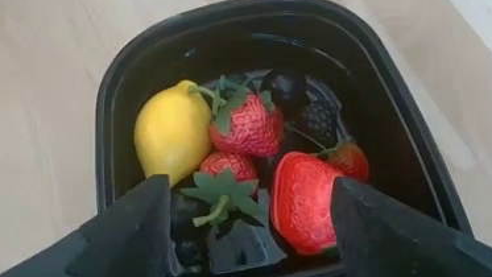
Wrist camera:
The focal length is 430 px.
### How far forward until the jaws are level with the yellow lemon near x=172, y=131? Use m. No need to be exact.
about 0.11 m

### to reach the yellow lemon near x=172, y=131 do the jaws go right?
no

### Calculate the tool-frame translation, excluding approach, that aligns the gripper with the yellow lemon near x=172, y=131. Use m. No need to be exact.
left by 0.03 m and down by 0.02 m

